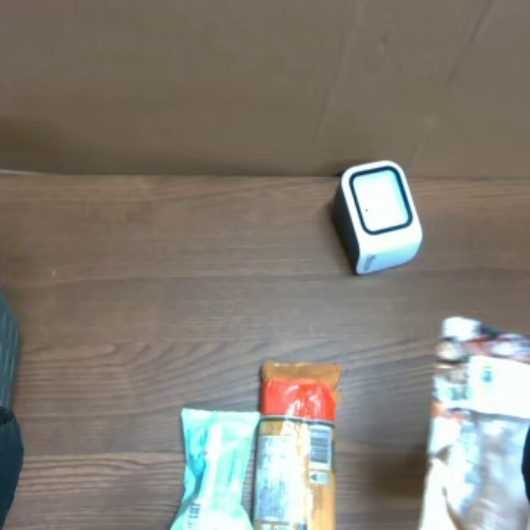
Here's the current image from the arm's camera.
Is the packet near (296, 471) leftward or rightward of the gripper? right
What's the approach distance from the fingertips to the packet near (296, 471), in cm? approx. 28.3 cm
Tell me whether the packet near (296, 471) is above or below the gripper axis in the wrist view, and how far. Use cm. down by 34.0 cm
